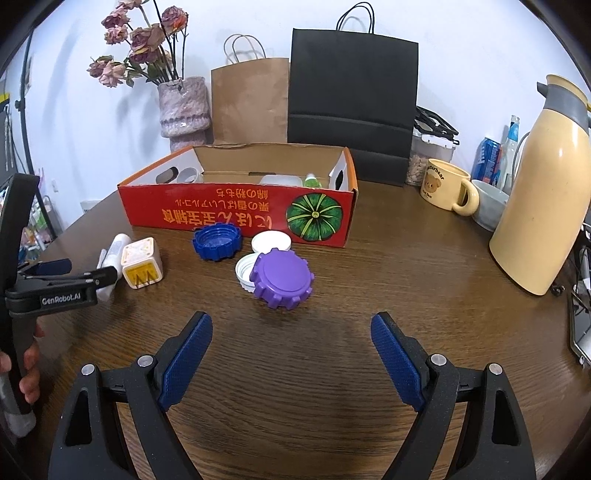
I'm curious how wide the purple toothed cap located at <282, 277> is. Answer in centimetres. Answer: 5.1
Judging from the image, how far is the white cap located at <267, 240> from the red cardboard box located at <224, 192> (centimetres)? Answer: 7.0
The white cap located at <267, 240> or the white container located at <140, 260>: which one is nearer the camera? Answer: white container
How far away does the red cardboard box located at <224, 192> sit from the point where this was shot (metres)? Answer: 0.228
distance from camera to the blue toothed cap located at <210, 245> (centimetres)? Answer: 23.7
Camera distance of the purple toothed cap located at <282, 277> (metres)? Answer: 0.178
